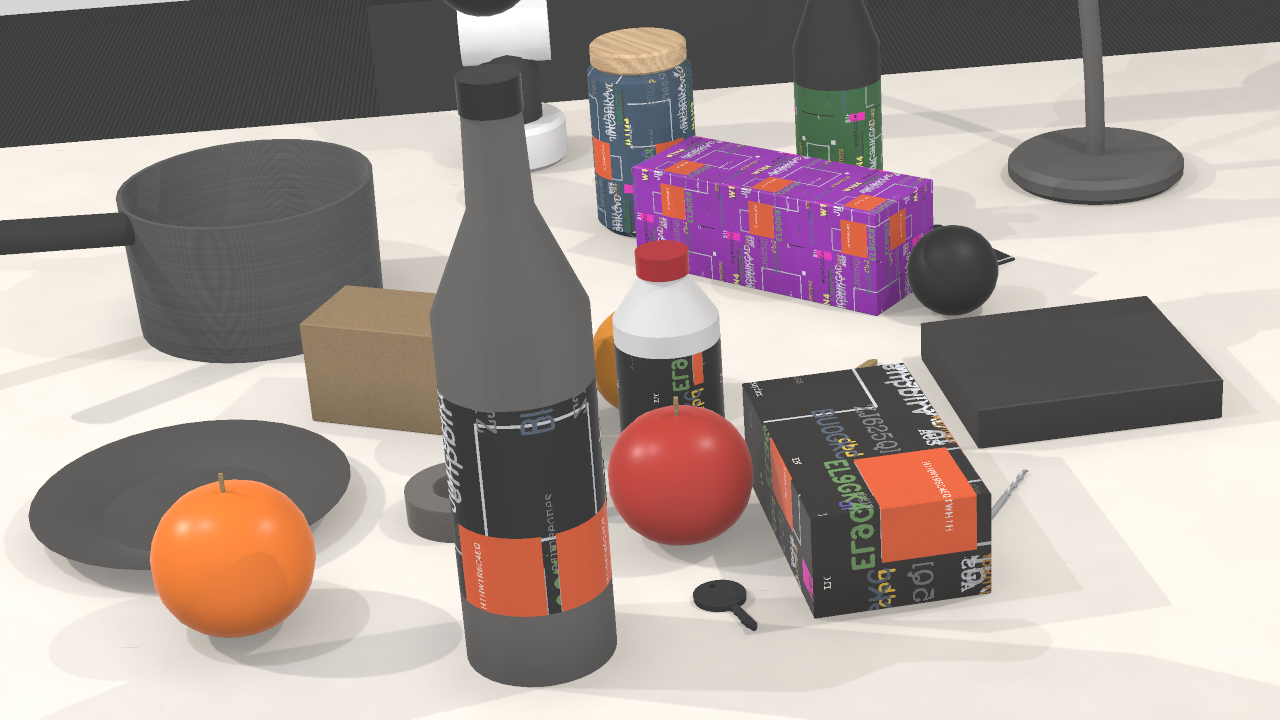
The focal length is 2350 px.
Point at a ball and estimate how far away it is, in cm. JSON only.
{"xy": [952, 270], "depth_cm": 148.7}
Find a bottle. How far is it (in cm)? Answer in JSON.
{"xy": [666, 337], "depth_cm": 129.7}
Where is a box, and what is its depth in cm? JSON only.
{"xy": [867, 490], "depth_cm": 118.8}
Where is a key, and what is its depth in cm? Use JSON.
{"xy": [724, 599], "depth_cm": 120.8}
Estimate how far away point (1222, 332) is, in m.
1.47
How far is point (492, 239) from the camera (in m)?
1.07
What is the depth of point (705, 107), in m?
1.94
